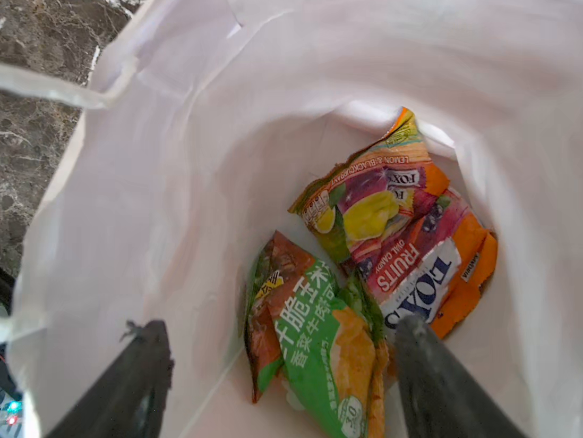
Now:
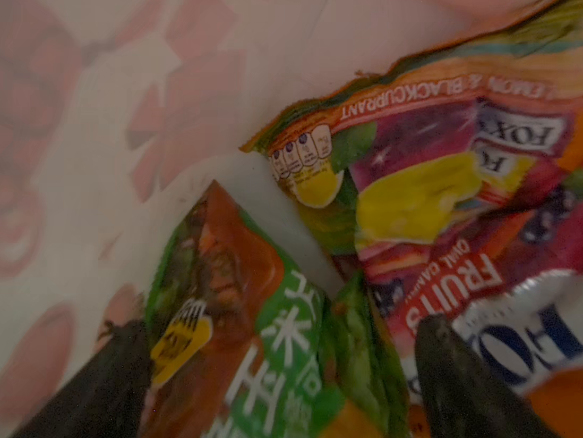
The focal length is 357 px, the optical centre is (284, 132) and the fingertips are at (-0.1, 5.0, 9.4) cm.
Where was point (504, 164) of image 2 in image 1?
[403, 194]
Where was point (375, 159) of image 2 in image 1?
[346, 198]
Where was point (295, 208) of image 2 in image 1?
[317, 238]
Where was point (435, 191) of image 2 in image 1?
[376, 210]
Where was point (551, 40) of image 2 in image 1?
[400, 141]
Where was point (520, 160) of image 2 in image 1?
[408, 191]
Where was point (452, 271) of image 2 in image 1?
[398, 256]
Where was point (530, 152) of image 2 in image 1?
[410, 186]
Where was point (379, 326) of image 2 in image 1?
[365, 288]
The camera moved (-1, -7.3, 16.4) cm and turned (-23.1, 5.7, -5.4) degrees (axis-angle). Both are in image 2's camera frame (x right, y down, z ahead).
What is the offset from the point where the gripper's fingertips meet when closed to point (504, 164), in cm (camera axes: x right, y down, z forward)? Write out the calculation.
Same point in image 1: (403, 194)
Lens distortion: small
Corrected for the turn = (403, 194) rotated by (23.1, -5.7, 5.4) degrees = (366, 58)
Parallax in x = 366 - 504 = -138 px
Pixels from centre = 366 - 284 = 82 px
Depth = (focal length · move right - pixels from centre · move ahead) / parallax = (357 · (-1) - 82 · 16.4) / (-138) = (-357 - 1344.8) / (-138) = -1701.8 / (-138) = 12.3 cm
Right of the camera = (x - centre x) · depth / focal length = (504 - 284) · 12.3 / 357 = 7.6 cm
Down from the camera = (y - centre y) · depth / focal length = (164 - 132) · 12.3 / 357 = 1.1 cm
Offset = (right, down, depth) - fingertips = (7.6, 1.1, 12.3) - (-0.1, 5.0, 9.4) = (7.7, -3.9, 2.9) cm
Between the fingers? no
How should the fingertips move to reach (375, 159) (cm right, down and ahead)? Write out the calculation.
Same point in image 1: (346, 198)
Lens distortion: small
Corrected for the turn = (346, 198) rotated by (23.1, -5.7, 5.4) degrees = (310, 56)
Parallax in y = 56 - 159 = -103 px
Pixels from centre = 56 - 132 = -76 px
Depth = (focal length · move down - pixels from centre · move ahead) / parallax = (357 · (-7.3) - (-76) · 16.4) / (-103) = (-2606.1 - (-1246.4)) / (-103) = -1359.7 / (-103) = 13.2 cm
Right of the camera = (x - centre x) · depth / focal length = (375 - 284) · 13.2 / 357 = 3.4 cm
Down from the camera = (y - centre y) · depth / focal length = (159 - 132) · 13.2 / 357 = 1.0 cm
Offset = (right, down, depth) - fingertips = (3.4, 1.0, 13.2) - (-0.1, 5.0, 9.4) = (3.5, -4.0, 3.8) cm
Between the fingers? no
